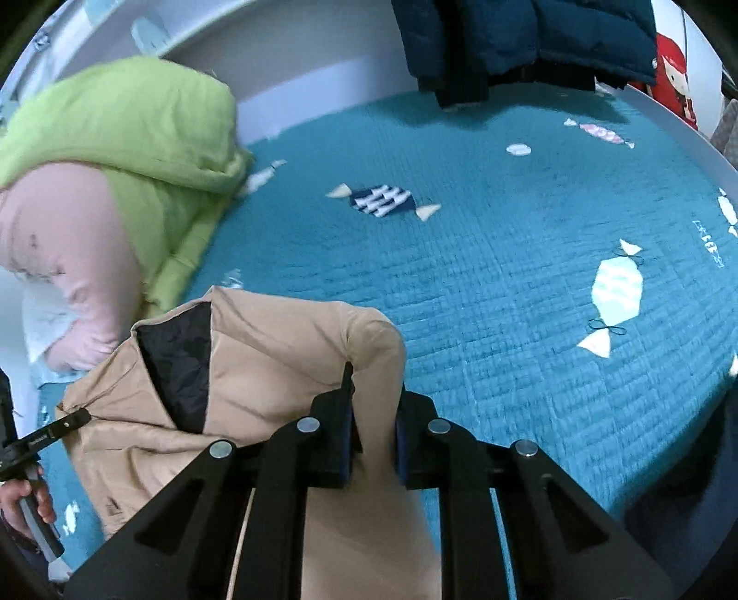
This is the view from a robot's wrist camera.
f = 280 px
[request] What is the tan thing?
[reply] a garment, likely a jacket
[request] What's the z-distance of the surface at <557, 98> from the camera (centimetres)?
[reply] 49.8
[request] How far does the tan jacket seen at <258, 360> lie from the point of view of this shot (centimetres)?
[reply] 16.2
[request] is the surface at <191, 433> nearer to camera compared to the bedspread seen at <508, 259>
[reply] yep
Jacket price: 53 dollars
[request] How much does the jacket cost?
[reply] 53 dollars
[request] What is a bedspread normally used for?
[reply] covering a bed
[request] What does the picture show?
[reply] Black gripper jaws hold a tan garment over a blue quilted bedspread with candy-like shapes, with green and pink fabric to the left and dark clothing at the top.
